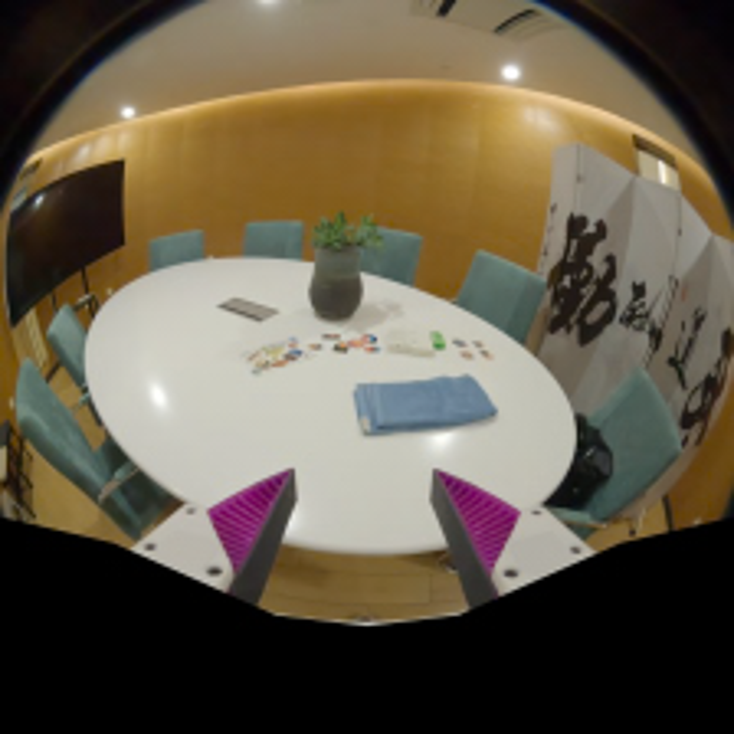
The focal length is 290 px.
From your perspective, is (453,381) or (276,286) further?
(276,286)

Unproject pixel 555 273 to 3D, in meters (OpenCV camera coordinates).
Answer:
(1.094, -0.538, 1.341)

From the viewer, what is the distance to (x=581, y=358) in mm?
1466

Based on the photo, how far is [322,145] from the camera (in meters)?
2.504

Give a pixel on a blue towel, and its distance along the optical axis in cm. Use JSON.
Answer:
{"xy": [424, 404], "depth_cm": 70.7}

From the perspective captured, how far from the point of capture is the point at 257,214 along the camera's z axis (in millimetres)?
3007

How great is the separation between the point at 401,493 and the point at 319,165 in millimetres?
3369

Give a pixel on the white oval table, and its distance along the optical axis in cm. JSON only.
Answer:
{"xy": [198, 394], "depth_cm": 67.7}

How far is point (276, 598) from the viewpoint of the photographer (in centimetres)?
79.8

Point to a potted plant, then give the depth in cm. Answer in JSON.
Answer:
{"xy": [339, 273], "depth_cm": 96.1}

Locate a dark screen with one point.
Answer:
(60, 231)

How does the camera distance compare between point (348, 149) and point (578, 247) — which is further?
point (348, 149)

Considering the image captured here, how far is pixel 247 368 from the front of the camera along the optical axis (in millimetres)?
792

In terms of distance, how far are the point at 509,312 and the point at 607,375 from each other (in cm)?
76.0

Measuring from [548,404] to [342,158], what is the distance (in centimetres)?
315.5

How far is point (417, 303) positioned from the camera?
1294 millimetres

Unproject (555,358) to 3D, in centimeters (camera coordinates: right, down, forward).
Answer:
(117.4, -4.5, 151.3)

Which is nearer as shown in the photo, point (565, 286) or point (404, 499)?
point (404, 499)

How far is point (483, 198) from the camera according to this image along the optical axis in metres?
2.270

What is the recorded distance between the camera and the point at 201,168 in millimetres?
2471

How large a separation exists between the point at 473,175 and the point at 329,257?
2.275 meters
